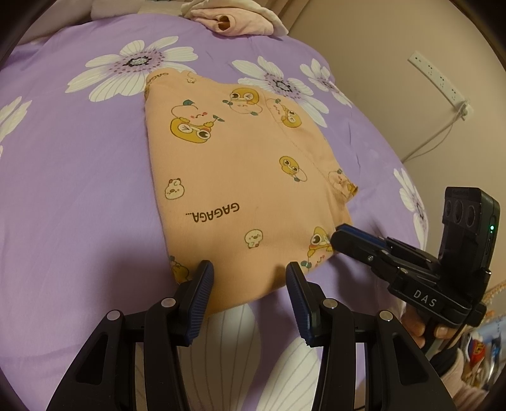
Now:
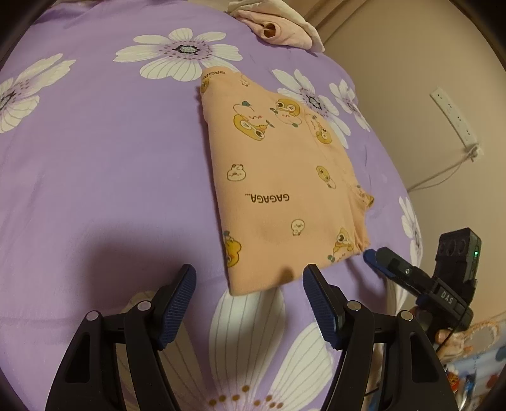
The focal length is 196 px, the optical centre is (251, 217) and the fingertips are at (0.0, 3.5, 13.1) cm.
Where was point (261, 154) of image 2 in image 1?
[205, 160]
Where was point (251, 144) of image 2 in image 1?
[192, 151]
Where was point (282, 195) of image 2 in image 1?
[230, 206]
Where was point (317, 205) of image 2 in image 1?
[281, 206]
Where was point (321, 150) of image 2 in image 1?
[288, 136]
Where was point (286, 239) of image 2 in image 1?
[240, 255]
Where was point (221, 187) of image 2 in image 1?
[162, 208]
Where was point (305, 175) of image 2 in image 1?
[264, 173]
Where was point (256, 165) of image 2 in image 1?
[199, 175]
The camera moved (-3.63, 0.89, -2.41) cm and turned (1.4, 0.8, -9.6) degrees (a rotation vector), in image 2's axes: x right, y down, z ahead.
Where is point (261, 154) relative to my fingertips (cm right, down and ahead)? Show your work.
In image 1: (205, 160)
Lens distortion: small
Corrected for the turn = (205, 160) rotated by (-1.4, -0.8, 9.6) degrees = (212, 158)
Disparity in x = 212 − 261 = -49 px
Pixels from centre = 212 − 251 = -39 px
Depth = (focal length × move right − pixels from centre × move ahead) ÷ disparity = (196 × (-3.63) − (-39) × (-2.41)) ÷ (-49) = (-711.48 − 93.99) ÷ (-49) = -805.47 ÷ (-49) = 16.4 cm
Right of the camera = (x − centre x) × depth ÷ focal length = (261 − 251) × 16.4 ÷ 196 = 0.8 cm
Down from the camera = (y − centre y) × depth ÷ focal length = (154 − 217) × 16.4 ÷ 196 = -5.3 cm
From the fingertips = (right, down, depth) − fingertips = (0.8, -5.3, 16.4) − (0.0, 3.5, 13.1) = (0.8, -8.8, 3.3) cm
Between the fingers? no
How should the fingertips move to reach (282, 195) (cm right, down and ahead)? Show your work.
In image 1: (230, 206)
Lens distortion: small
Corrected for the turn = (230, 206) rotated by (-1.4, -0.8, 9.6) degrees = (229, 207)
Disparity in x = 229 − 282 = -53 px
Pixels from centre = 229 − 251 = -22 px
Depth = (focal length × move right − pixels from centre × move ahead) ÷ disparity = (196 × (-3.63) − (-22) × (-2.41)) ÷ (-53) = (-711.48 − 53.02) ÷ (-53) = -764.5 ÷ (-53) = 14.4 cm
Right of the camera = (x − centre x) × depth ÷ focal length = (282 − 251) × 14.4 ÷ 196 = 2.3 cm
Down from the camera = (y − centre y) × depth ÷ focal length = (195 − 217) × 14.4 ÷ 196 = -1.6 cm
From the fingertips = (right, down, depth) − fingertips = (2.3, -1.6, 14.4) − (0.0, 3.5, 13.1) = (2.3, -5.1, 1.3) cm
Between the fingers? no
